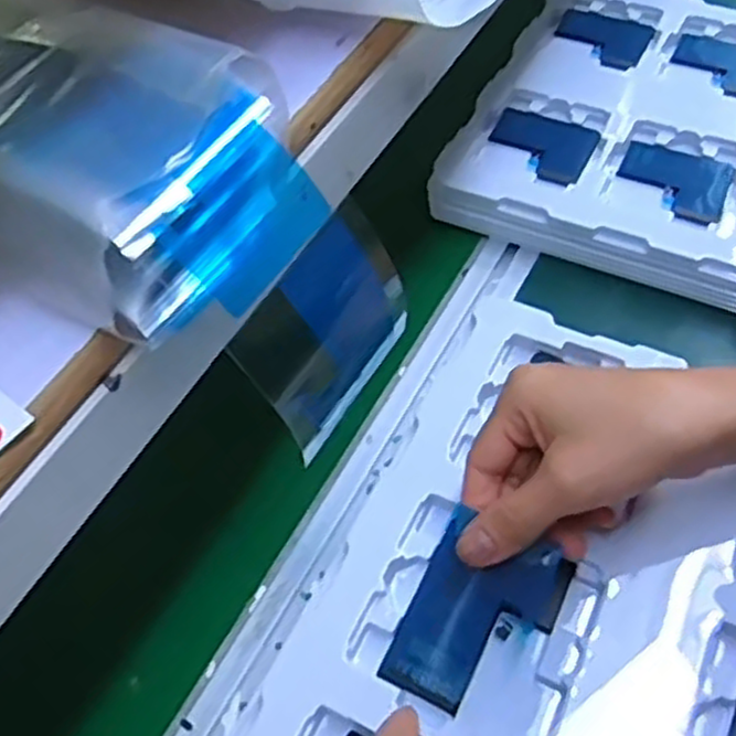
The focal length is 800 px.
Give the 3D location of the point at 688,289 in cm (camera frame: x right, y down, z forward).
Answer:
(21.3, -5.2, 50.2)

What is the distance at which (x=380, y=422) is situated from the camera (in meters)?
0.50

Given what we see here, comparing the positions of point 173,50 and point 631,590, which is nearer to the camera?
point 173,50

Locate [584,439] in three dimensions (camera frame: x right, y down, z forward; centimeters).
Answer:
(8.7, 2.8, 31.4)

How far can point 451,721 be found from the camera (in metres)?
0.34

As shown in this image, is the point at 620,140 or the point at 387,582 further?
the point at 620,140

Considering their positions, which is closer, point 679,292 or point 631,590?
point 631,590

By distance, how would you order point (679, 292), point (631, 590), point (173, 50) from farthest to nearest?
point (679, 292) → point (631, 590) → point (173, 50)

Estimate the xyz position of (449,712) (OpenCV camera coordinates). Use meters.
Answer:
(0.036, 0.142, 0.347)

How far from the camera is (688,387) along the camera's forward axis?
312mm

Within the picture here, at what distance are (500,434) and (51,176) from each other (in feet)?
0.66

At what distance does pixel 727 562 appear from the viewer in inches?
13.79

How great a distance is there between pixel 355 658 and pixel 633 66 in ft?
1.56

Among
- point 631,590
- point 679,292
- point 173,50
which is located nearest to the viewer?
point 173,50

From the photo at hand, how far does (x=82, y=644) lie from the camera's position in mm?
557

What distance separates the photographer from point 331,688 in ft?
1.15

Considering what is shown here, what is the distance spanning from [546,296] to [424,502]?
22.7cm

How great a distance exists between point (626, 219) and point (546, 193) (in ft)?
0.19

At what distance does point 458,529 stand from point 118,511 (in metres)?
0.30

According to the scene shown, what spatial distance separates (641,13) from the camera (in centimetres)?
61.5

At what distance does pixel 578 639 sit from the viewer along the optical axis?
343mm

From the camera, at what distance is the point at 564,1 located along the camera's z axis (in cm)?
63.9

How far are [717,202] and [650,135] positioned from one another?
0.07 metres
